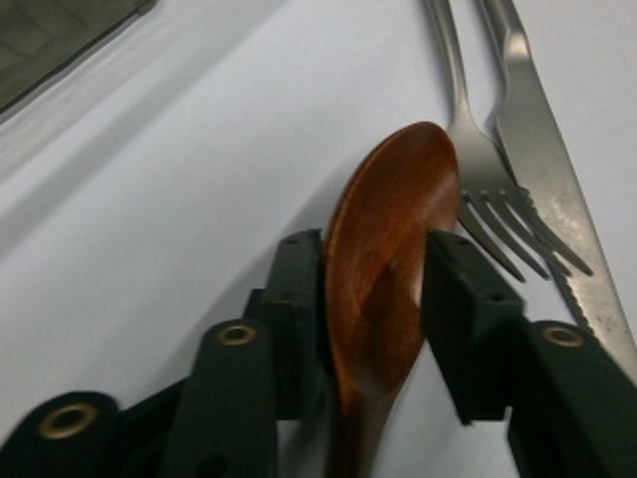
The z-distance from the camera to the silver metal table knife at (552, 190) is thirteen centimetres.
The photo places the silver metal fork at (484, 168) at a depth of thirteen centimetres.
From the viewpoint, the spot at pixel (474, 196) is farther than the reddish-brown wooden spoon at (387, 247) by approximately three centimetres.
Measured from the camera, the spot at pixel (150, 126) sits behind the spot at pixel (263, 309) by six centimetres.
